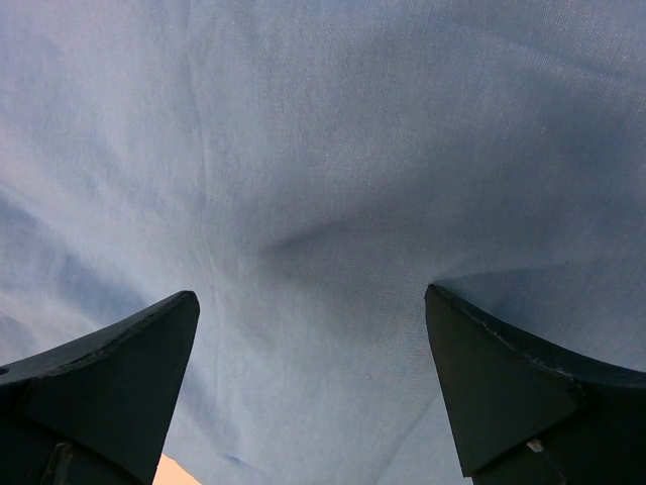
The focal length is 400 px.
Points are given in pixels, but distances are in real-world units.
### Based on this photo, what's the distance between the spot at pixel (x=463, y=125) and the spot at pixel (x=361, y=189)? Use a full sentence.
The distance of the spot at pixel (x=463, y=125) from the spot at pixel (x=361, y=189) is about 1.5 in.

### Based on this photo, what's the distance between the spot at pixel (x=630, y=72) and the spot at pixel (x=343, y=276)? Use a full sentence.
The distance of the spot at pixel (x=630, y=72) from the spot at pixel (x=343, y=276) is about 4.2 in.

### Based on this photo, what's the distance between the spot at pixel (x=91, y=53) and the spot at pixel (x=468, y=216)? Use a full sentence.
The distance of the spot at pixel (x=91, y=53) from the spot at pixel (x=468, y=216) is about 6.2 in.

